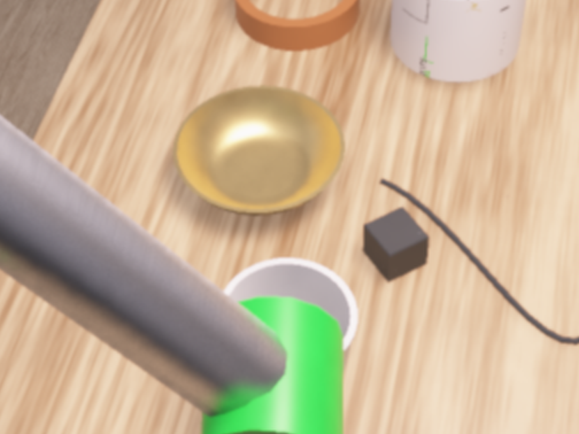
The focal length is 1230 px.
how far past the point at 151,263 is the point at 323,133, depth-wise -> 0.388 metres
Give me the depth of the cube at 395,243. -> 0.753 metres
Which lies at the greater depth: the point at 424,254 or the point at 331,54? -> the point at 331,54
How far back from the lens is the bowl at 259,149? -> 0.835 metres
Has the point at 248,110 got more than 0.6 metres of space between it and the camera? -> yes
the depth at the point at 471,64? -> 0.855 metres
